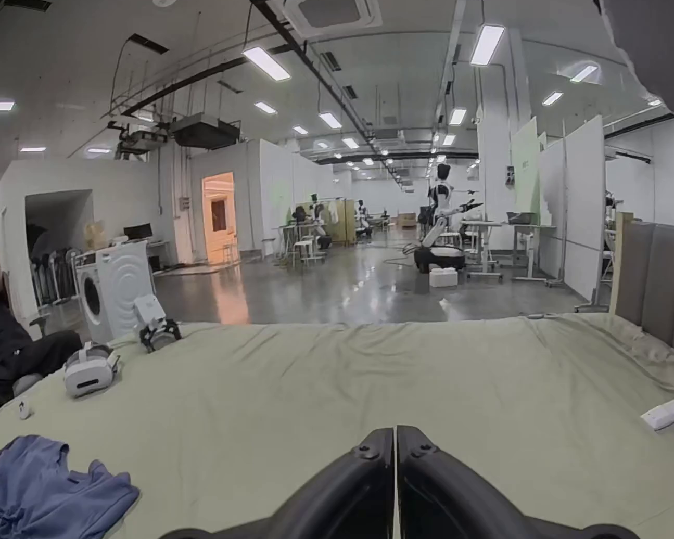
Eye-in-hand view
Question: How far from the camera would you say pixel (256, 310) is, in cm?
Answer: I'd say 322.1cm.

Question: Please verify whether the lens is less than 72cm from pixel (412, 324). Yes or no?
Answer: no

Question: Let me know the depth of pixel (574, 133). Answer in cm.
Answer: Roughly 216.3cm from the viewpoint.

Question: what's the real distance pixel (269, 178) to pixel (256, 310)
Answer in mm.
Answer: Approximately 4612mm.

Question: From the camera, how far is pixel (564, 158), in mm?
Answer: Somewhere near 2474mm.

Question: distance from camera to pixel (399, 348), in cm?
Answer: Depth: 75.9cm.

